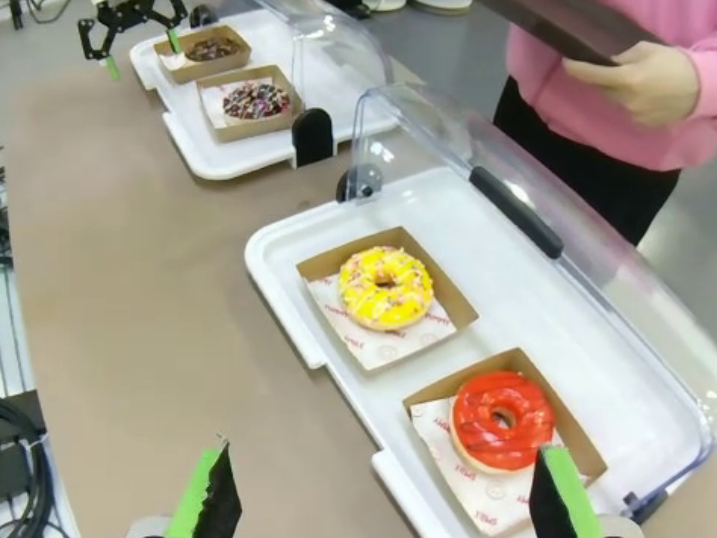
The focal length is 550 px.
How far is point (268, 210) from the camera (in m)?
0.64
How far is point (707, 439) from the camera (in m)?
0.29
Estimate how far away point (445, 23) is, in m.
2.86
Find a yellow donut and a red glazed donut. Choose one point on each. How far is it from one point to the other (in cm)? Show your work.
Yellow donut: pixel (383, 283), depth ≈ 54.2 cm
Red glazed donut: pixel (501, 411), depth ≈ 46.1 cm
Offset in the image plane ≈ 15.3 cm
Depth offset = 54.2 - 46.1 = 8.1 cm
Distance = √(offset in the image plane² + depth offset²) = √(15.3² + 8.1²) = 17.3 cm
